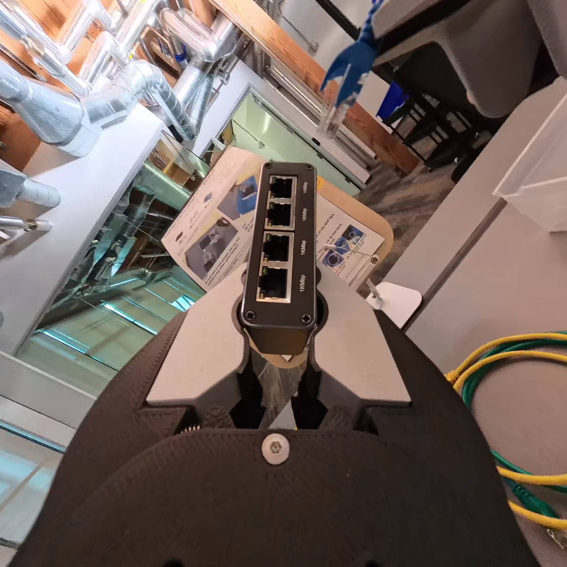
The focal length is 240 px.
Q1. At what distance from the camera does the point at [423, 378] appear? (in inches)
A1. 2.7 inches

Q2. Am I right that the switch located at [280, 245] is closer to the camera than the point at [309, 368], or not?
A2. nope

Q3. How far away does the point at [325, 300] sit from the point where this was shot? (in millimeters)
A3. 99 millimeters

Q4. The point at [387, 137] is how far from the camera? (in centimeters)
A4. 264.8 centimeters

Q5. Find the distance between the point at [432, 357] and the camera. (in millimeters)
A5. 372 millimeters

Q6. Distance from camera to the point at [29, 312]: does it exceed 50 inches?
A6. yep

